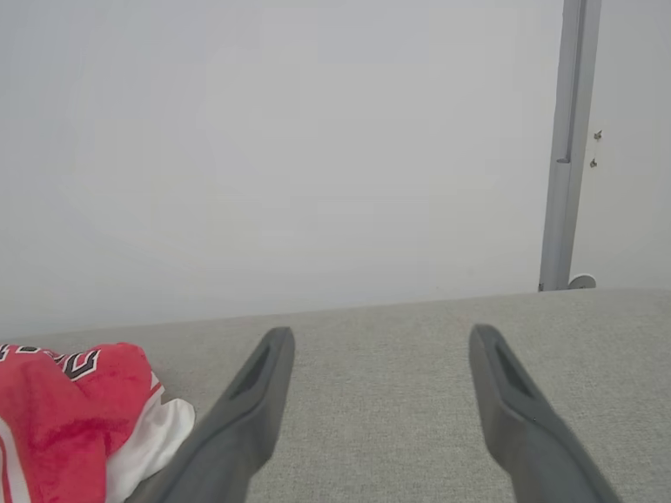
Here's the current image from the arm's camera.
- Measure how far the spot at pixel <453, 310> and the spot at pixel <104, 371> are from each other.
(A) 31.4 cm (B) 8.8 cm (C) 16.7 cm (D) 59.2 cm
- A
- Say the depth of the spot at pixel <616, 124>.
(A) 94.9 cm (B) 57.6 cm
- B
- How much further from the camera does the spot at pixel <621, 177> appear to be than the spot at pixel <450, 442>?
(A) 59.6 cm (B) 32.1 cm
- B
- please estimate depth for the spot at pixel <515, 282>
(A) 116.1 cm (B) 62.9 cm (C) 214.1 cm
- B
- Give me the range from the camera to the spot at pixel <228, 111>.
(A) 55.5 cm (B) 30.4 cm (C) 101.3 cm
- A
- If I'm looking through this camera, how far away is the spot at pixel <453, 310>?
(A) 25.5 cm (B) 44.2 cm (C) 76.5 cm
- B
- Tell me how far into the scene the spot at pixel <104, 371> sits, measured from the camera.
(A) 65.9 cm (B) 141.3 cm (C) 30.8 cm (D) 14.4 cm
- C
